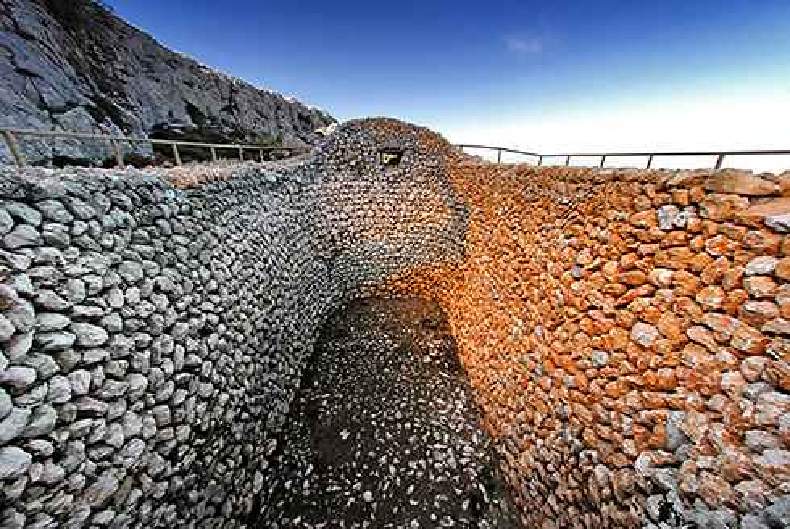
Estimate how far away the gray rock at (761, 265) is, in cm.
255.3
